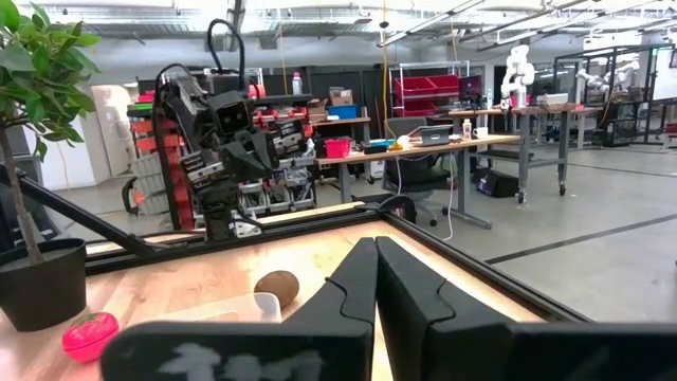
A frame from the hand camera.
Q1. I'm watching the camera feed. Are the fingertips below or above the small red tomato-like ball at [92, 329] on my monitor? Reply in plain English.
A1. In the shot, the fingertips are above the small red tomato-like ball at [92, 329].

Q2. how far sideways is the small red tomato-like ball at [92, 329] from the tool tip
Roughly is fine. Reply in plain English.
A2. Compared with the fingertips, the small red tomato-like ball at [92, 329] sits off to the side by 12 in to the left.

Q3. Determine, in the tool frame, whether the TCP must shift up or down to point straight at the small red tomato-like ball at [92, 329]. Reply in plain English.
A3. In the end effector's frame, pointing straight at the small red tomato-like ball at [92, 329] requires the gripper to move down.

